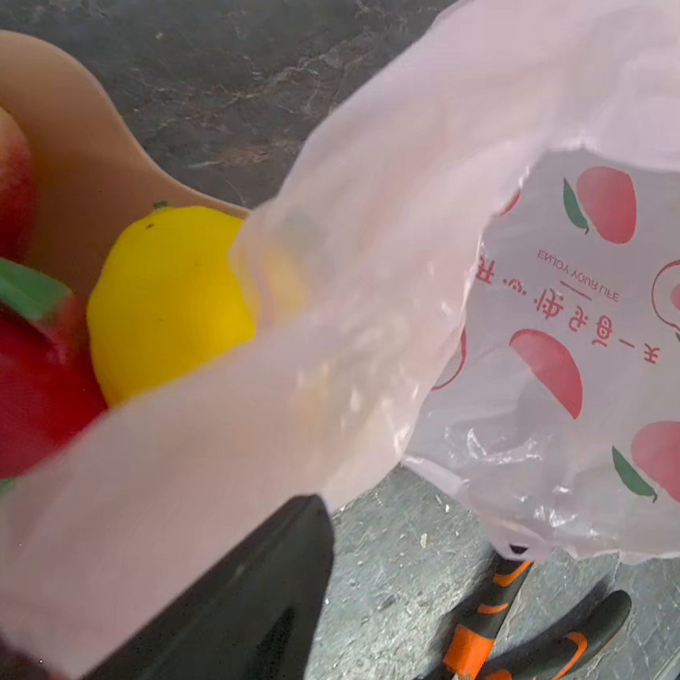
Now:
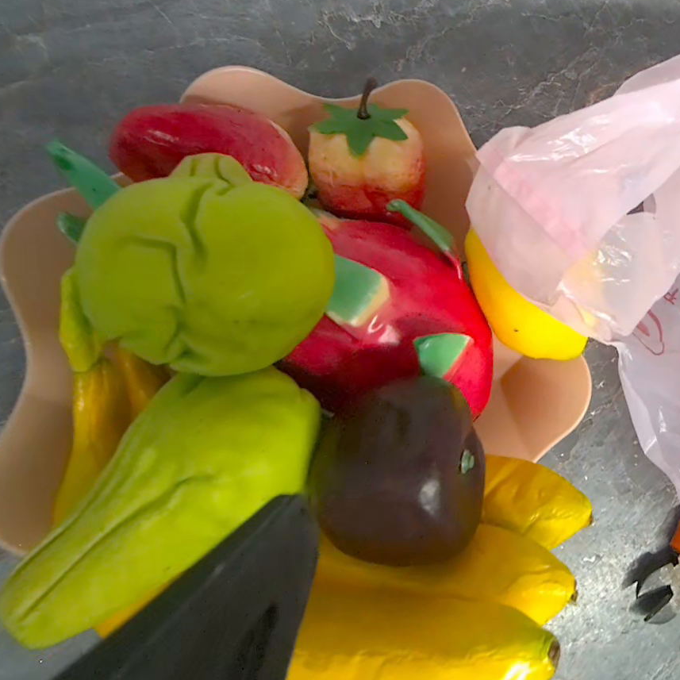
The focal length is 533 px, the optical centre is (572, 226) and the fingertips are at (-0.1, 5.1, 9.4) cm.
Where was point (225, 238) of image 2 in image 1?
out of view
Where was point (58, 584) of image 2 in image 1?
out of view
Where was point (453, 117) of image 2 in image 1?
[94, 98]
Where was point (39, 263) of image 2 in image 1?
out of view
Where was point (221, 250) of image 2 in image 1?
out of view
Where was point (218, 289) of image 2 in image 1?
out of view
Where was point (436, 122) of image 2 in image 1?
[54, 103]
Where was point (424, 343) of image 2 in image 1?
out of view
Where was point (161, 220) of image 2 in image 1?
out of view
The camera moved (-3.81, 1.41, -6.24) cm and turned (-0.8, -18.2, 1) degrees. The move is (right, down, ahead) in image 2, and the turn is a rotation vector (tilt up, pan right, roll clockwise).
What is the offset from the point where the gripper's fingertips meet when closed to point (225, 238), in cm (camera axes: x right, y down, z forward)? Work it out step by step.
In image 1: out of view, so can't triangulate
Depth by eye ≈ 15.5 cm
Right of the camera = (x − centre x) × depth ÷ focal length = (225 − 572) × 15.5 ÷ 533 = -10.1 cm
Down from the camera = (y − centre y) × depth ÷ focal length = (238 − 226) × 15.5 ÷ 533 = 0.3 cm
Offset = (right, down, depth) − fingertips = (-10.1, 0.3, 15.5) − (-0.1, 5.1, 9.4) = (-10.0, -4.8, 6.1) cm
Would closing now pinch that exact spot? no
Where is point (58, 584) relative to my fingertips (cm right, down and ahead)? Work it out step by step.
In image 1: out of view, so can't triangulate
Depth by eye ≈ 15.7 cm
Right of the camera ≈ -15.2 cm
Down from the camera ≈ 9.9 cm
Offset = (right, down, depth) − fingertips = (-15.2, 9.9, 15.7) − (-0.1, 5.1, 9.4) = (-15.1, 4.8, 6.3) cm
Would closing now pinch that exact spot? no
